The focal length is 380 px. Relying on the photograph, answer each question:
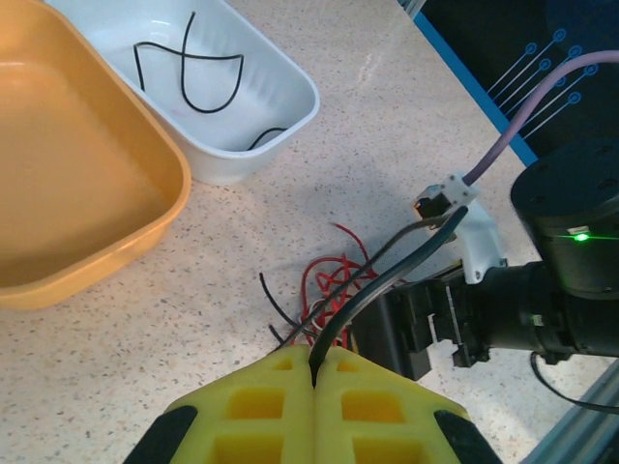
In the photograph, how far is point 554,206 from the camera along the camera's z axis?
0.568 ft

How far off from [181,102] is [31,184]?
16.1 centimetres

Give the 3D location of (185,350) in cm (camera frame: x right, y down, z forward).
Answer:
(-9.3, 8.9, 28.1)

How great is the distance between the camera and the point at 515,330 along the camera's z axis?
23.5cm

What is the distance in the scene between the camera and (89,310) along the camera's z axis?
0.885 ft

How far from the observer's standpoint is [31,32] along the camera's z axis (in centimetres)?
31.7

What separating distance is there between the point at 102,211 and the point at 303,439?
30.2 centimetres

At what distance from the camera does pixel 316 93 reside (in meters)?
0.383

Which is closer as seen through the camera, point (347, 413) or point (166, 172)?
point (347, 413)

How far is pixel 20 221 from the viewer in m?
0.277

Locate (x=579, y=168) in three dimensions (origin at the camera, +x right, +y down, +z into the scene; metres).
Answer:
(0.131, -0.030, 0.180)

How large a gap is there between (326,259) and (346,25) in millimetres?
432

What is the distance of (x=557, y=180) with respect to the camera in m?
0.184

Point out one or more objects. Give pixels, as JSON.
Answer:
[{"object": "black cable", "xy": [387, 275]}]

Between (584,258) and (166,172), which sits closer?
(584,258)

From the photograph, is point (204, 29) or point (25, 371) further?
point (204, 29)

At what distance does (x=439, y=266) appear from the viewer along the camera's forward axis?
42.1cm

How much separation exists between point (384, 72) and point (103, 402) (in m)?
0.548
